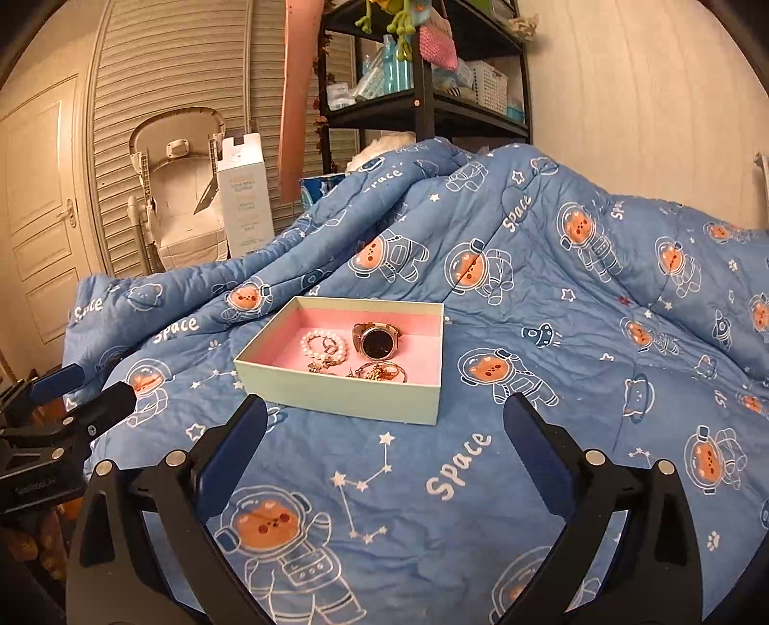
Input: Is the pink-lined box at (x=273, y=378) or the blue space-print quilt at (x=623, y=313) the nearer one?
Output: pink-lined box
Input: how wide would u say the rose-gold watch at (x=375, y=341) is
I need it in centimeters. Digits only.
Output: 5
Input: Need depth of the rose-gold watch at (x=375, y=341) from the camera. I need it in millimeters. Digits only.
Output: 330
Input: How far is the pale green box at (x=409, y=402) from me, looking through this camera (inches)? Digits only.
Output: 9
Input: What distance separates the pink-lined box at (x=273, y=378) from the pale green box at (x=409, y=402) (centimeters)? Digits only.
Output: 13
